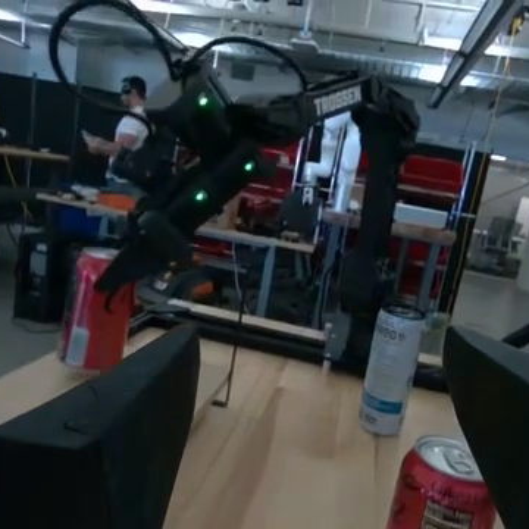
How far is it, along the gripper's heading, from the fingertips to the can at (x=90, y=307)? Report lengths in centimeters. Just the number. 33.6
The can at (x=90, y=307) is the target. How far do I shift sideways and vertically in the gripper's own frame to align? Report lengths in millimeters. 212 left, then 143 down
